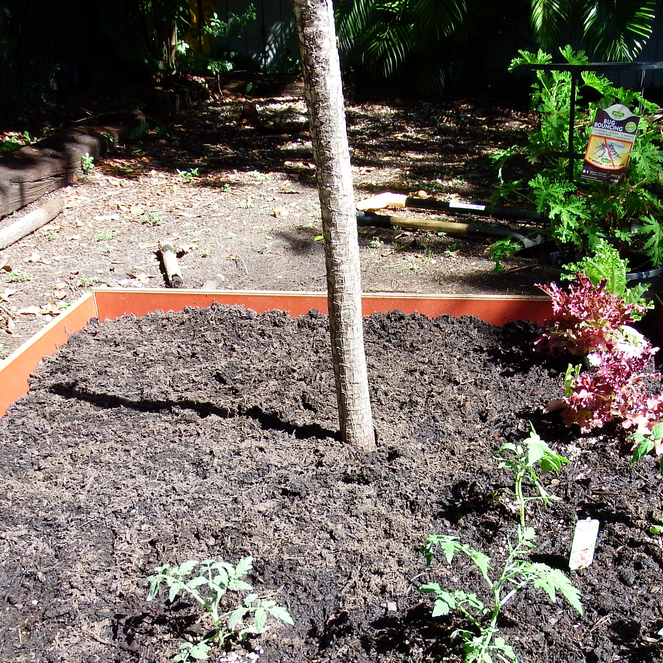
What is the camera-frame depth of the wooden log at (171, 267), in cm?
444.9
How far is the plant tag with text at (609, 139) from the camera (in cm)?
350.8
